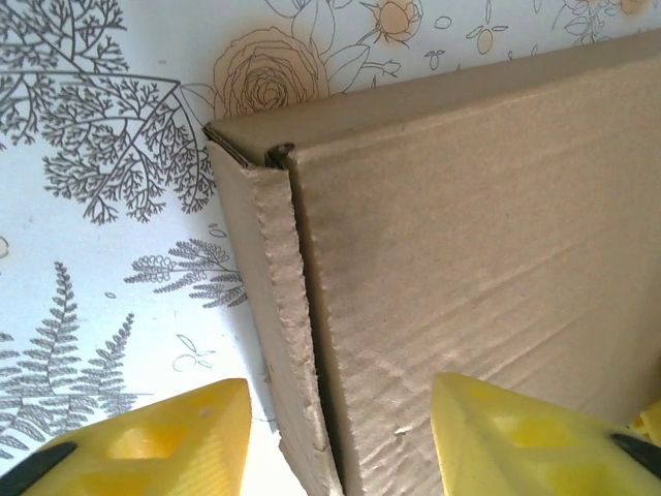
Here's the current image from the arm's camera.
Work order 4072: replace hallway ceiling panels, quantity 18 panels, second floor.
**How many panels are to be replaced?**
The work order calls for 18 panels.

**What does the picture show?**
A brown cardboard box lies on a white surface printed with flowers and ferns, with two yellow gripper fingers at the bottom of the view.

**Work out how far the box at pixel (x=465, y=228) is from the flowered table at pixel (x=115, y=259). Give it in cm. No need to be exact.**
11 centimeters

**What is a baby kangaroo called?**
A baby kangaroo is called a joey.

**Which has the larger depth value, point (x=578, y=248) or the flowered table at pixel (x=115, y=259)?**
point (x=578, y=248)

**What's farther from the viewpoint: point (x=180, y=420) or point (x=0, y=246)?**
point (x=0, y=246)

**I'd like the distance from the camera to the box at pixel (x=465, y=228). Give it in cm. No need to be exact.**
12 centimeters

